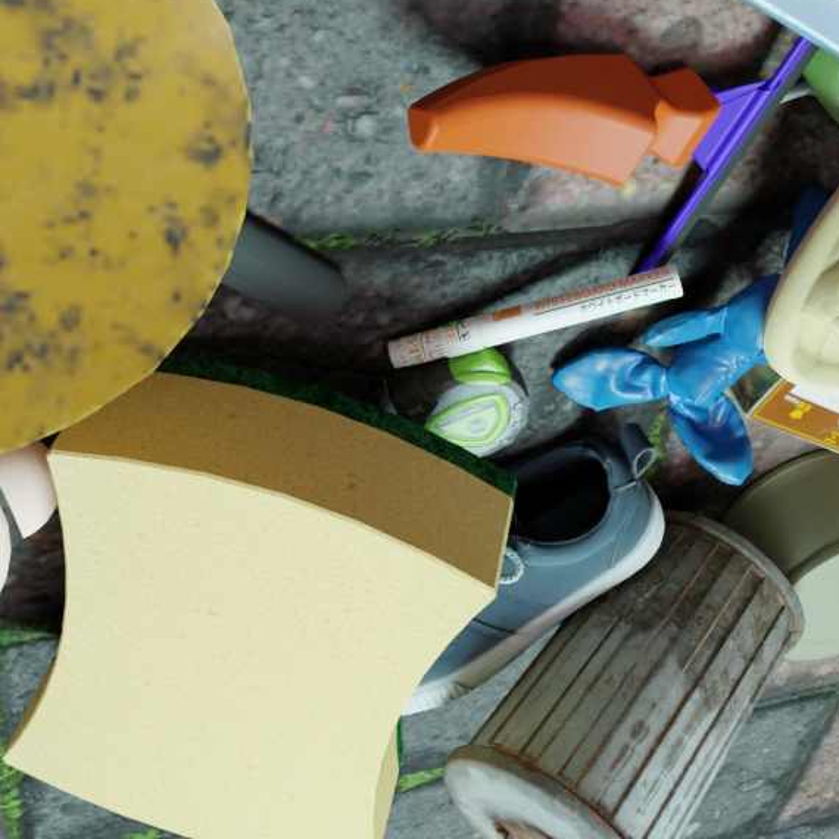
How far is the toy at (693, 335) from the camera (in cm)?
69.8
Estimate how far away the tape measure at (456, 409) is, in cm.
68.9
